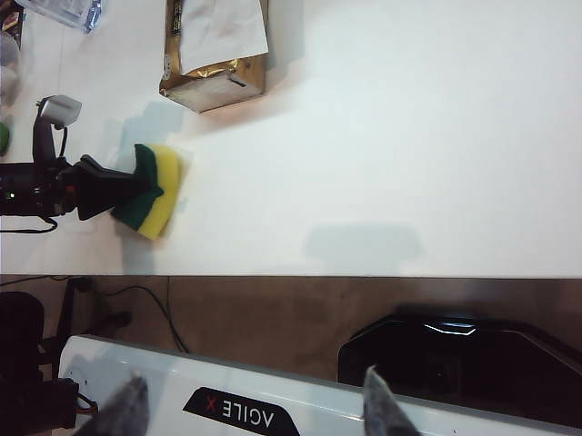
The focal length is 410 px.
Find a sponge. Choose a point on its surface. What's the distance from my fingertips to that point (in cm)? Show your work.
Where the fingertips would meet: pixel (257, 377), depth ≈ 9.6 cm
Sponge: pixel (146, 213), depth ≈ 47.3 cm
Ahead = object depth − fingertip depth = 47.3 − 9.6 = 37.7 cm
Right of the fingertips ≈ -16.1 cm
Down from the fingertips ≈ -4.1 cm
Total distance = √(ahead² + right² + down²) = √(37.7² + (-16.1)² + (-4.1)²) = 41.2 cm
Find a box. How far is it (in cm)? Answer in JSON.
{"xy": [211, 86], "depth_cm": 39.5}
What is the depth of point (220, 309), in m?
1.403
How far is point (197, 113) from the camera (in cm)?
46.5
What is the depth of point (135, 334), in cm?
166.8
